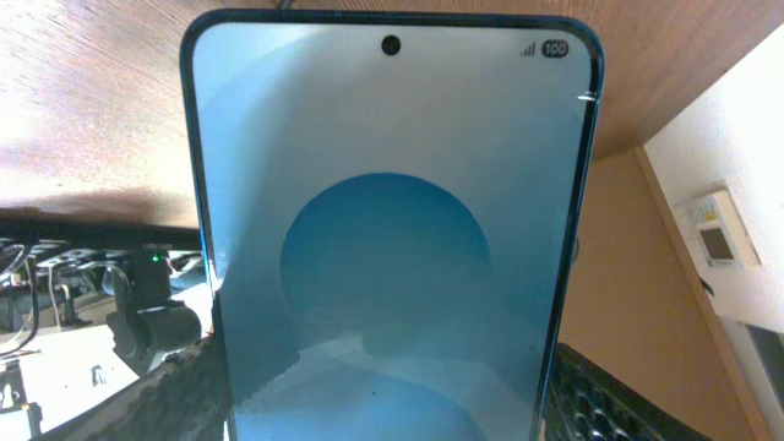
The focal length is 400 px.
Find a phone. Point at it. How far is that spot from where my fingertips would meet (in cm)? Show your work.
Where the fingertips would meet: pixel (388, 362), depth: about 9.5 cm
Phone: pixel (390, 128), depth: about 7.3 cm
Forward = object depth - fingertip depth = 7.3 - 9.5 = -2.2 cm
Right of the fingertips: about 0.0 cm
Down from the fingertips: about -5.1 cm
Total distance = sqrt(forward^2 + right^2 + down^2) = sqrt((-2.2)^2 + 0.0^2 + (-5.1)^2) = 5.6 cm
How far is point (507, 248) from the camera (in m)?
0.080
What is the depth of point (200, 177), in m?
0.077
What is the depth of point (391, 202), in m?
0.078
